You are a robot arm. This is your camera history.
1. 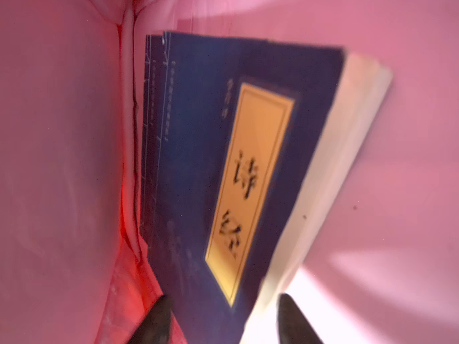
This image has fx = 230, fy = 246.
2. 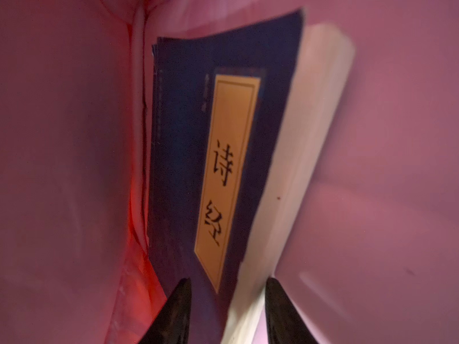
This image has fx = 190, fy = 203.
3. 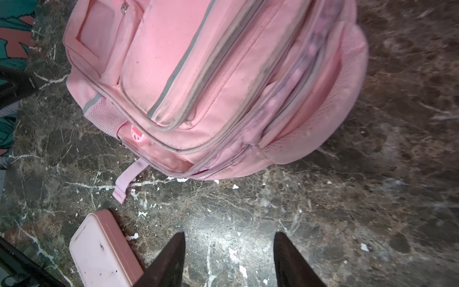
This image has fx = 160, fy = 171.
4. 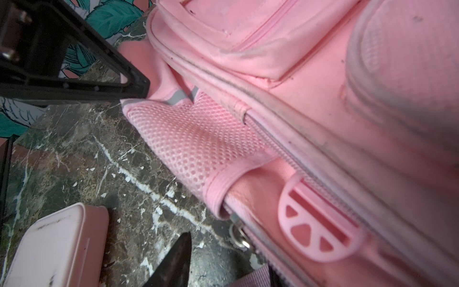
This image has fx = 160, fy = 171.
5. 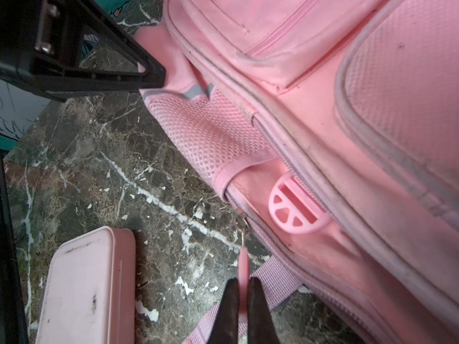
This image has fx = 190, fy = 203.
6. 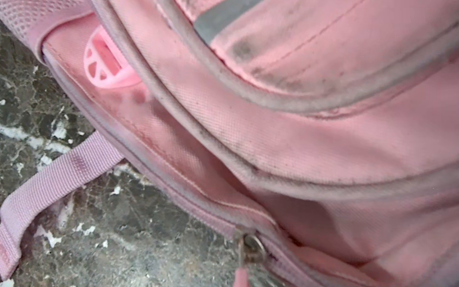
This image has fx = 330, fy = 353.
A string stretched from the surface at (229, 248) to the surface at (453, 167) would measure 10 cm.
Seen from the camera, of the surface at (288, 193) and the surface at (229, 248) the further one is the surface at (229, 248).
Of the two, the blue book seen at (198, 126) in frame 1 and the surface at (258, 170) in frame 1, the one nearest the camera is the surface at (258, 170) in frame 1.
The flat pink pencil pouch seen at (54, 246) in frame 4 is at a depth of 14 cm.
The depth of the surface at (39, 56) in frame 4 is 10 cm.
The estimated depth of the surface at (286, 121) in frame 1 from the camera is 8 cm.
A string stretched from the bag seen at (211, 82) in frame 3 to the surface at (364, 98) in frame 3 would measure 17 cm.
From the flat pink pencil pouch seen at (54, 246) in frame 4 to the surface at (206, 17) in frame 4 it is 23 cm.
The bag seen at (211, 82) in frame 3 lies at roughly 16 cm from the camera.
